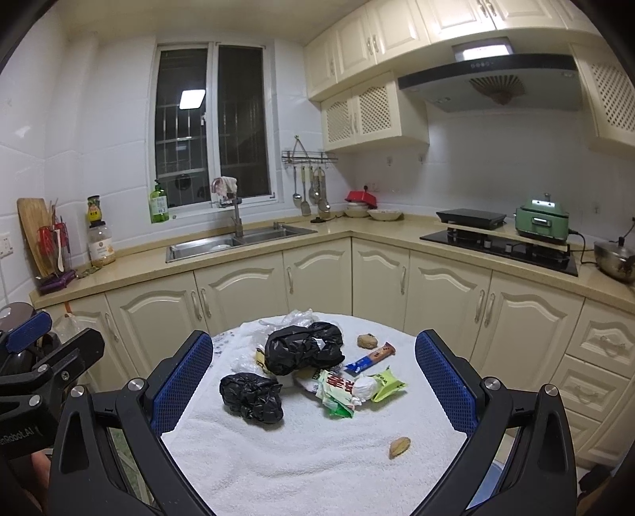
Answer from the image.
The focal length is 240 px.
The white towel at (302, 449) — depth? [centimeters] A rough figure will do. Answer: 29
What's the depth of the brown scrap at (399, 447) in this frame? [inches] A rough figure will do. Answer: 10
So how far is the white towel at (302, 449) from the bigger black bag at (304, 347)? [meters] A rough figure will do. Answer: 0.17
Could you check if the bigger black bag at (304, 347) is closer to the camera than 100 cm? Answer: yes
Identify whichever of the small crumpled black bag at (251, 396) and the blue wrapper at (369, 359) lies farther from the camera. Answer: blue wrapper
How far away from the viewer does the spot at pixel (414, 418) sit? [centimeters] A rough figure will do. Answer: 31
